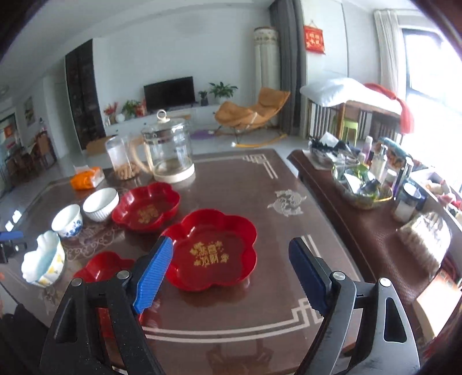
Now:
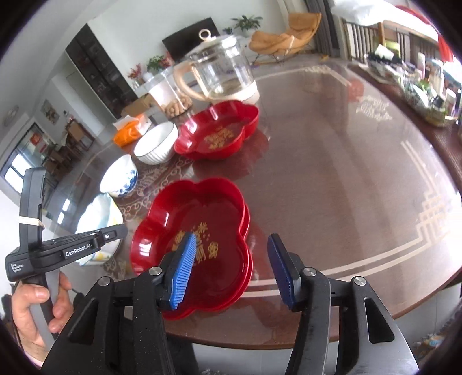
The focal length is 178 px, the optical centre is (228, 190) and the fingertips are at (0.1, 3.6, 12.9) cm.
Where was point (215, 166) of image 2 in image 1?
[140, 238]
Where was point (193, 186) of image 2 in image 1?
[117, 258]
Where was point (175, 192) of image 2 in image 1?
[105, 258]
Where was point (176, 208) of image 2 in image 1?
[105, 269]
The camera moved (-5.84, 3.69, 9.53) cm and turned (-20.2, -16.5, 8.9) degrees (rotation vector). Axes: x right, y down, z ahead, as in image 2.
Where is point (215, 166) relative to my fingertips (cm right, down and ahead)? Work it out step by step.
Same point in image 1: (140, 238)
Lens distortion: too large to triangulate
Estimated depth: about 32.4 cm
Right of the camera: about -2.5 cm
Down from the camera: about -4.5 cm
Offset = (right, down, depth) - fingertips = (-2.5, -4.5, 32.4) - (0.1, 3.6, 12.9) = (-2.6, -8.1, 19.5) cm
Would closing now pinch that exact spot? no
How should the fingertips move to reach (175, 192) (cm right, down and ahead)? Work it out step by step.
Same point in image 1: (105, 258)
Lens distortion: too large to triangulate
Estimated depth: about 26.0 cm
Right of the camera: about -8.1 cm
Down from the camera: about 0.3 cm
Offset = (right, down, depth) - fingertips = (-8.1, 0.3, 26.0) - (0.1, 3.6, 12.9) = (-8.2, -3.3, 13.1) cm
Would closing now pinch that exact spot? no
